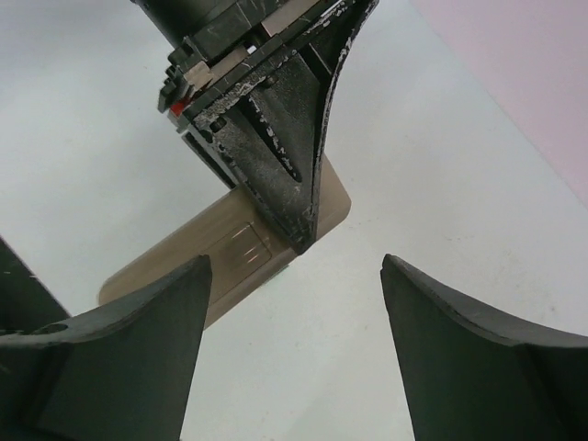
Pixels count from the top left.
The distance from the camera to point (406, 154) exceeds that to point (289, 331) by 134 millimeters.
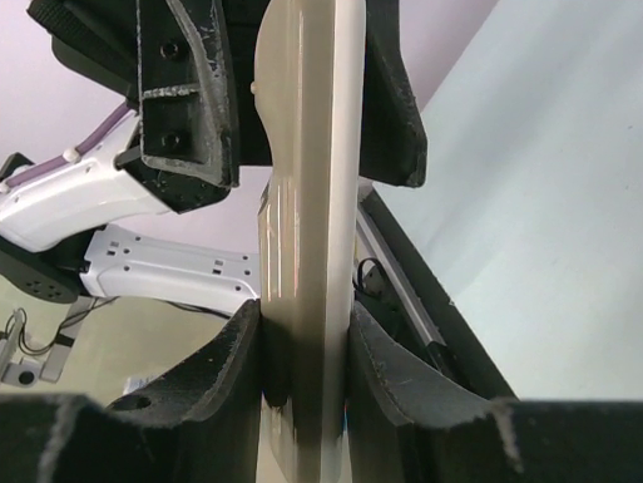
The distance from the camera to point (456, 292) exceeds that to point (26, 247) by 91 millimeters.
